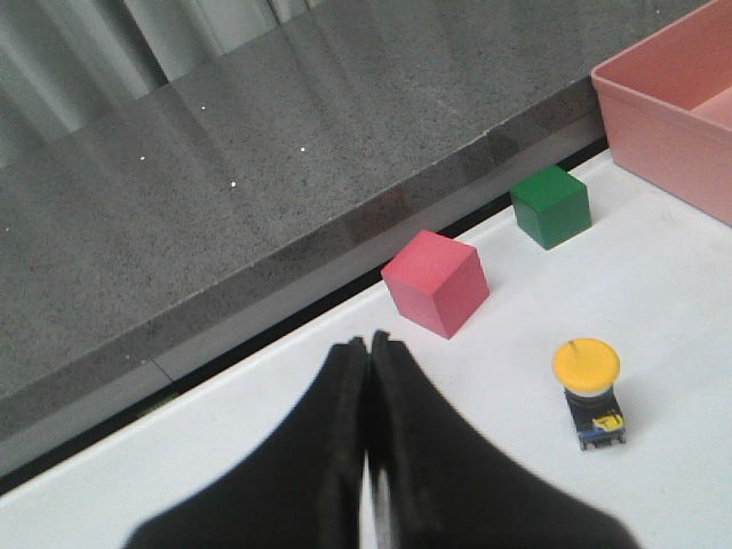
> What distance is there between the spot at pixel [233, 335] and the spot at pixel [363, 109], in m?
About 0.290m apart.
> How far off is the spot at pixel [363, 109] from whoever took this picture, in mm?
The camera is 640mm from the spot at pixel [363, 109].
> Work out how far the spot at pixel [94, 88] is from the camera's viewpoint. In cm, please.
It's roughly 99.3cm from the lens.
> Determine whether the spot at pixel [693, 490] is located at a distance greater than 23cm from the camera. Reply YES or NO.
YES
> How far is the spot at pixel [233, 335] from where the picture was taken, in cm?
About 54.4cm.
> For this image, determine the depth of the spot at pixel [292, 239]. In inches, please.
I'd say 19.6in.
